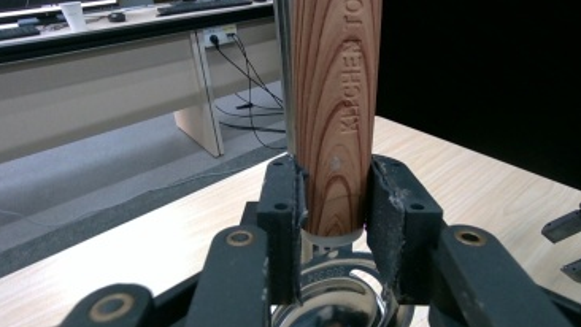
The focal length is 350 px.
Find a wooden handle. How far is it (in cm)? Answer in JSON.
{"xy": [335, 23], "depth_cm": 8.5}
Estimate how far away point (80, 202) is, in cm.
155.3
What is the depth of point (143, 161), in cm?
185.4
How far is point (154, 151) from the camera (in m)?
1.940
